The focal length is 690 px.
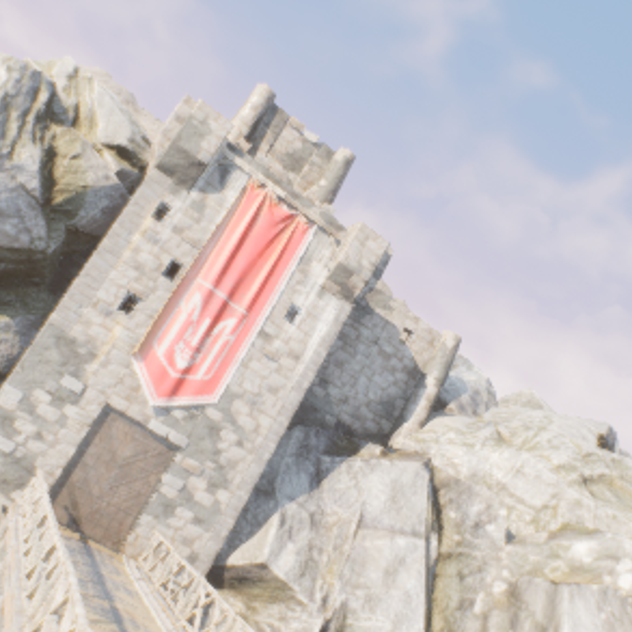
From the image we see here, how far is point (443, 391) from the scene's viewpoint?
32532 mm

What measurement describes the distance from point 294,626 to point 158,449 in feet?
25.2

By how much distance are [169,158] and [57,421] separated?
31.9 ft

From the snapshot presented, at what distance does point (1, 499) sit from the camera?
70.0 ft

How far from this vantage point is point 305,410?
29.1m

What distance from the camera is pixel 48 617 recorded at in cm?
948

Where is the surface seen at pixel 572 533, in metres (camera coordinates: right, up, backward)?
(9.95, -8.46, -26.67)

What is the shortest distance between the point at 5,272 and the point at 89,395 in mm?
5396

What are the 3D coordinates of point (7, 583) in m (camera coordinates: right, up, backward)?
(-6.04, -5.25, -13.50)

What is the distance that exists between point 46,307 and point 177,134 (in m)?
7.66

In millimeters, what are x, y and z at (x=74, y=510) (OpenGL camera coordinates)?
(-7880, -6357, -22511)

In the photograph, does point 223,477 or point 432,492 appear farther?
point 432,492

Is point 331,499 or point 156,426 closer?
point 156,426

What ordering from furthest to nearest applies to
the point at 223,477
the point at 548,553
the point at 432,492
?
the point at 432,492 → the point at 548,553 → the point at 223,477

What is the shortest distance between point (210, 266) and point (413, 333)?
1101 cm

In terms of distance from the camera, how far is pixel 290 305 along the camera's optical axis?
85.1ft

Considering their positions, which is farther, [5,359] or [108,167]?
[108,167]

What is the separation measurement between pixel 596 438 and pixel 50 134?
27.6 metres

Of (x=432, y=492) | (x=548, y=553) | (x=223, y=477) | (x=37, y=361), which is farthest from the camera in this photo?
(x=432, y=492)

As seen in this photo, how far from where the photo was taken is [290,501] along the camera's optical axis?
26.4 meters

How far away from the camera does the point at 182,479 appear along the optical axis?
23790 mm

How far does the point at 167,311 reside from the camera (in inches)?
944

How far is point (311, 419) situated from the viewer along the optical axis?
29.1 metres
